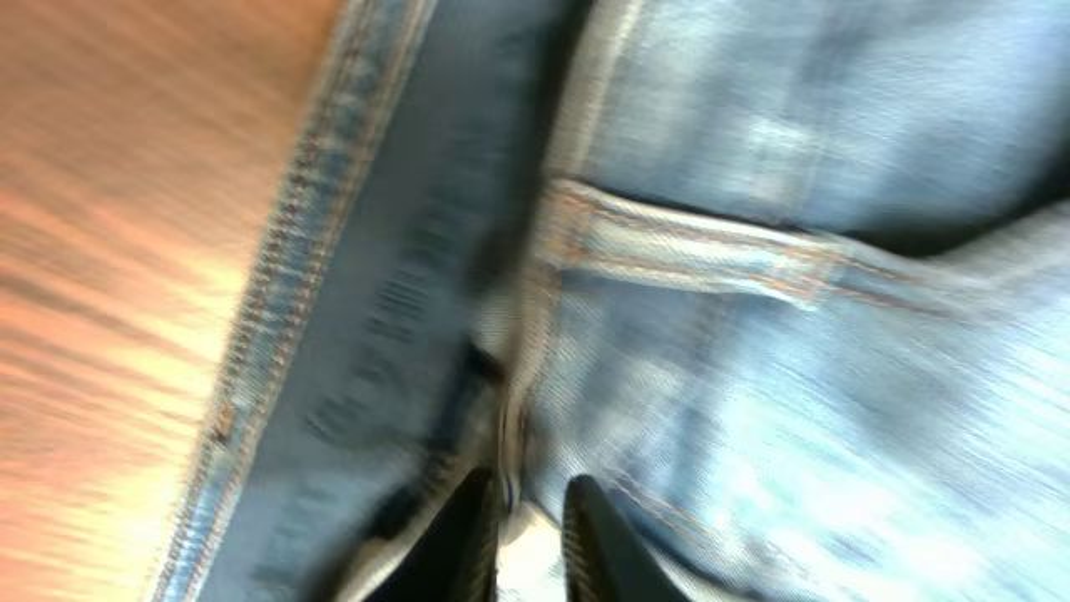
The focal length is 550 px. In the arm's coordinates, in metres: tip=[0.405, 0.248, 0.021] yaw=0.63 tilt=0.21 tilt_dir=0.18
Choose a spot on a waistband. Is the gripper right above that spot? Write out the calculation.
Waistband: pixel (418, 266)
Going straight down, the gripper lands at: (512, 409)
Offset right in the picture: about -0.016 m
Offset up in the picture: about 0.031 m
Picture right, in the arm's axes = (cos(yaw), sin(yaw)) = (cos(0.63), sin(0.63)) = (0.808, 0.589)
Picture up, in the arm's axes = (-sin(yaw), cos(yaw)) = (-0.589, 0.808)
Move = offset right * picture right + offset up * picture up = -0.016 * (0.808, 0.589) + 0.031 * (-0.589, 0.808) = (-0.031, 0.016) m
Target = tip + move = (0.405, 0.248) + (-0.031, 0.016) = (0.374, 0.264) m
Length of the move = sqrt((-0.031)^2 + 0.016^2) = 0.035 m
Lined up (within 0.02 m)? 0.035 >= 0.02, so no
